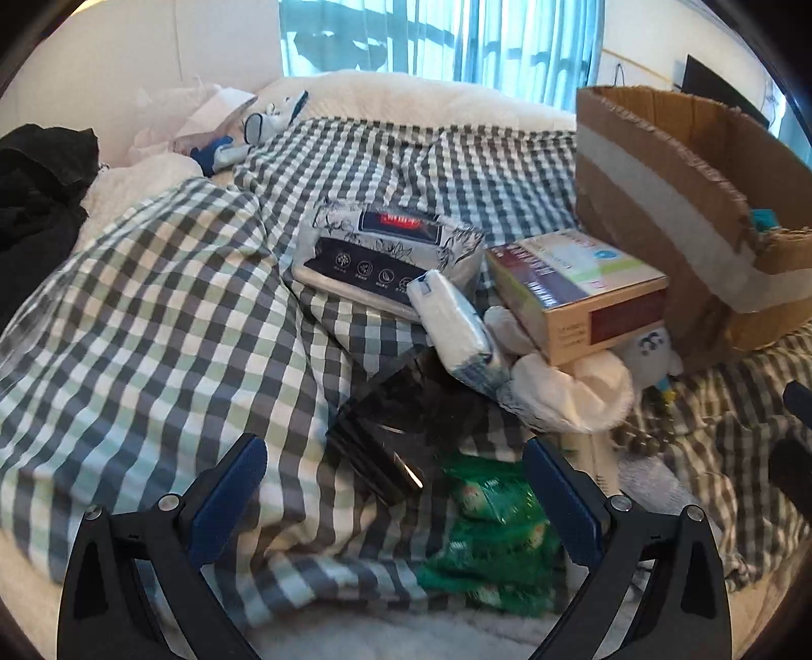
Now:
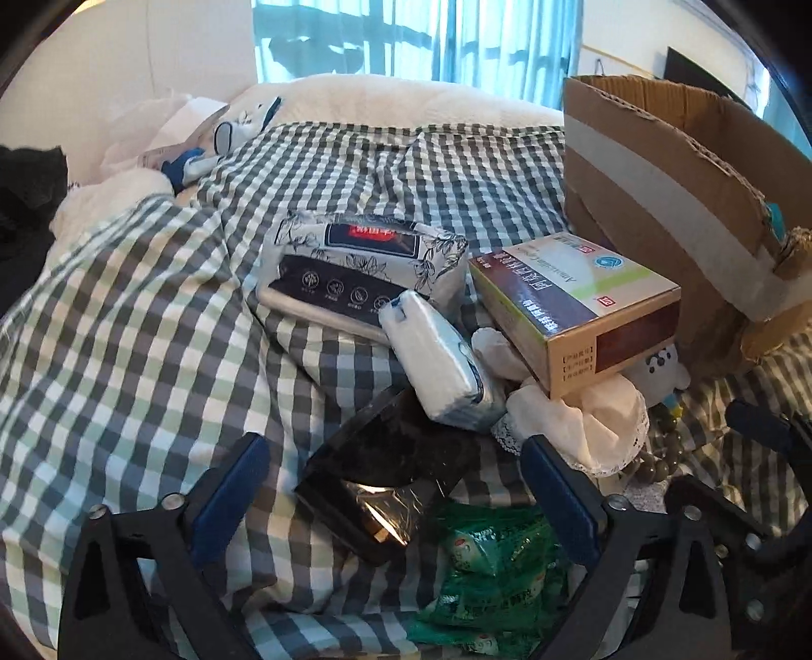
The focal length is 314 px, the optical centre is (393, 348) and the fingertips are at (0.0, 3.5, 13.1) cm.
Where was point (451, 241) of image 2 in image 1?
[470, 232]
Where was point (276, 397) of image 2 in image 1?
[310, 360]
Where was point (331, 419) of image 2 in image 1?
[357, 381]
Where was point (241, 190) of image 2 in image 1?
[276, 178]
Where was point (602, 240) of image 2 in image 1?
[606, 238]
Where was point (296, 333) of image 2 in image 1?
[328, 306]
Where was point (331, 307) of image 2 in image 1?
[361, 286]
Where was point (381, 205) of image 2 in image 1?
[405, 198]
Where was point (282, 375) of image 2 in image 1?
[315, 342]
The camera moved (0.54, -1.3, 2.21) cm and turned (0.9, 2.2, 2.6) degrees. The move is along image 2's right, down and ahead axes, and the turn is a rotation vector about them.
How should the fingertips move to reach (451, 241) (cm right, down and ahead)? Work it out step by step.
In image 1: (470, 232)
Lens distortion: small
Corrected for the turn = (470, 232) rotated by (-0.9, -2.2, -2.6) degrees = (452, 235)
Disparity in y = 235 − 241 = -6 px, too small to triangulate
Estimated depth ≈ 16.3 cm
Right of the camera ≈ 3.2 cm
Down from the camera ≈ -5.9 cm
Offset = (right, down, depth) − fingertips = (3.2, -5.9, 16.3) − (0.0, 3.5, 13.1) = (3.2, -9.4, 3.2) cm
Between the fingers? no
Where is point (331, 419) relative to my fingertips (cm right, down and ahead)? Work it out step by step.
In image 1: (357, 381)
Lens distortion: small
Corrected for the turn = (357, 381) rotated by (-0.9, -2.2, -2.6) degrees = (346, 388)
Disparity in y = 388 − 419 = -31 px
Pixels from centre = 388 − 348 = 40 px
Depth = (focal length × move down − pixels from centre × move ahead) / disparity = (314 × (-1.3) − 40 × 2.21) / (-31) = (-408.2 − 88.4) / (-31) = -496.6 / (-31) = 16.0 cm
Right of the camera ≈ -3.3 cm
Down from the camera ≈ 3.7 cm
Offset = (right, down, depth) − fingertips = (-3.3, 3.7, 16.0) − (0.0, 3.5, 13.1) = (-3.3, 0.2, 2.9) cm
Between the fingers? no
